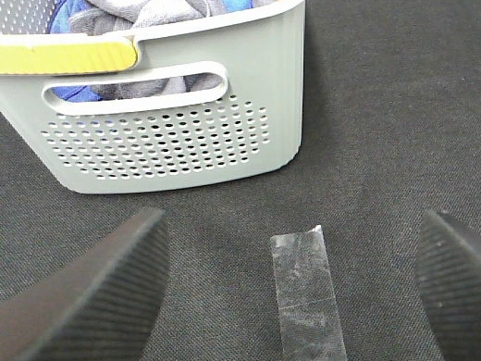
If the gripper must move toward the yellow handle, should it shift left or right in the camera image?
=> left
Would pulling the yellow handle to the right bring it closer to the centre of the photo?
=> yes
